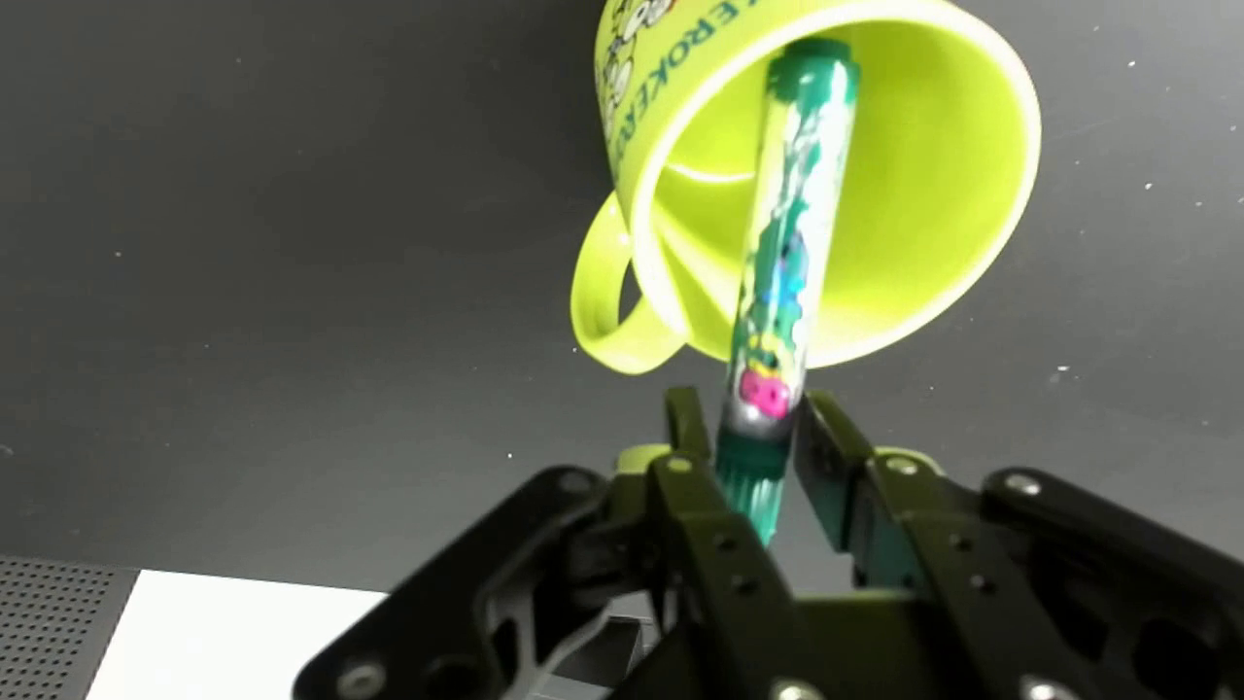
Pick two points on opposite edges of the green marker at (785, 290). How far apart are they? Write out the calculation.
Actual span ≈ 1.7 cm
Edges: (742, 284), (820, 295)
Span in the image = √((820 − 742)² + (295 − 284)²) = 79 px
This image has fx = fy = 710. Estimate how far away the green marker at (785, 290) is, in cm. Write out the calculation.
Depth = focal length × actual span / span in the image = 710 × 1.7 / 79 = 15.3 cm
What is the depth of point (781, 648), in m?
0.076
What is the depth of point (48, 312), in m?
0.252
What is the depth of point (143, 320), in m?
0.259
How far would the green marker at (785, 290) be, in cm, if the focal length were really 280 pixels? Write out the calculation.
Depth = focal length × actual span / span in the image = 280 × 1.7 / 79 = 6.0 cm
